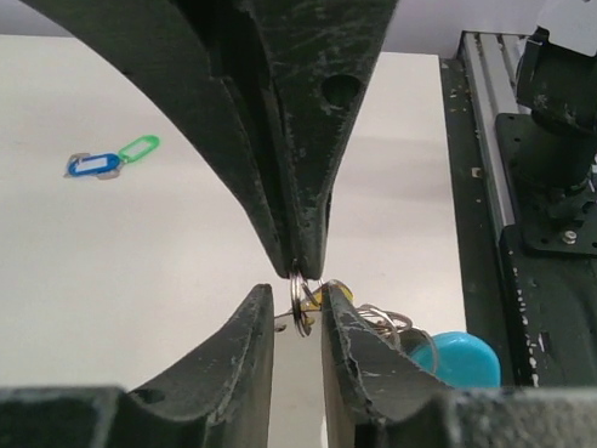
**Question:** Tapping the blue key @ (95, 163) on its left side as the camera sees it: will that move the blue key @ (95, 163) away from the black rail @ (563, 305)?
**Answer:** no

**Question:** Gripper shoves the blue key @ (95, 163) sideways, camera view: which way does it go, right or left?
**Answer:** left

